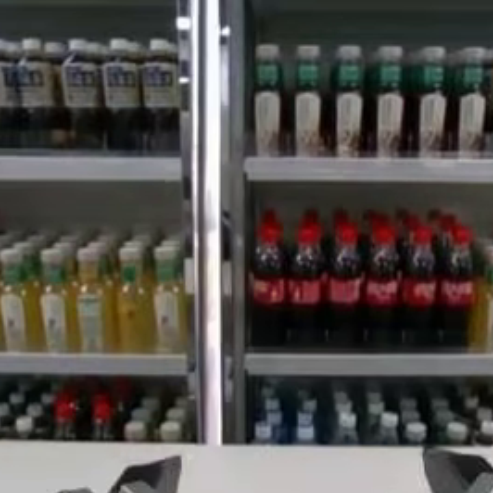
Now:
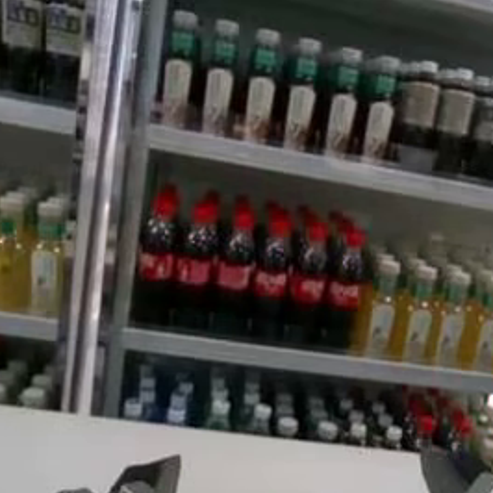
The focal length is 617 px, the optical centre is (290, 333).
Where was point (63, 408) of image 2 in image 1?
[198, 438]
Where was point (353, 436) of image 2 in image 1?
[484, 435]
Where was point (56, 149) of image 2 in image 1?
[166, 196]
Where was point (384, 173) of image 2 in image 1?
[482, 164]
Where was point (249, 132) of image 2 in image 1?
[342, 148]
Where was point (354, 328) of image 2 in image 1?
[472, 325]
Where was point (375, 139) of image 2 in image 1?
[469, 133]
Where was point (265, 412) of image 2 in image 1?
[392, 420]
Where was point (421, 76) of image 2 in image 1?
out of view
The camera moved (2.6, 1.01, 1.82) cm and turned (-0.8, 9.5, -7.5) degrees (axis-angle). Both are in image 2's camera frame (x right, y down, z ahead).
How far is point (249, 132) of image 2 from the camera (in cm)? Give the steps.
Match in image 1: (342, 148)
Lens distortion: small
With the camera's turn undone = (342, 148) rotated by (0.8, -9.5, 7.5) degrees = (264, 141)
Parallax in x = 264 − 249 = 15 px
Pixels from centre = 264 − 290 = -26 px
Depth = (focal length × move right − pixels from centre × move ahead) / parallax = (617 × 2.6 − (-26) × 1.82) / 15 = (1604.2 − (-47.32)) / 15 = 1651.52 / 15 = 110.1 cm
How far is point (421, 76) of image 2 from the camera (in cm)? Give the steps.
Match in image 1: out of view, so can't triangulate
Estimated depth ≈ 111.8 cm
